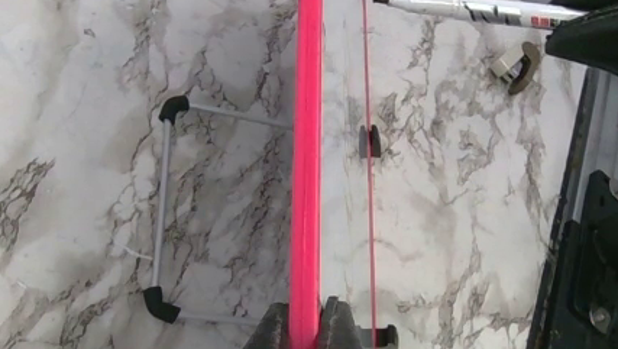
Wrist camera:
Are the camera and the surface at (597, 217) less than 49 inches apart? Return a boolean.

True

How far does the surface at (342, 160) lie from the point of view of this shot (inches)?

The depth at the surface at (342, 160) is 19.7 inches.

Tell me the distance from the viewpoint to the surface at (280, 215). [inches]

In this image, the depth of the surface at (280, 215) is roughly 17.6 inches.

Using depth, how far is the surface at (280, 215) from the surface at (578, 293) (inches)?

distance from the surface at (280, 215) to the surface at (578, 293) is roughly 12.0 inches

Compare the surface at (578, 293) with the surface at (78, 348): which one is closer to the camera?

Between the surface at (78, 348) and the surface at (578, 293), the nearer to the camera turns out to be the surface at (78, 348).

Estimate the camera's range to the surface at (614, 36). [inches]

The surface at (614, 36) lies at roughly 10.1 inches from the camera.

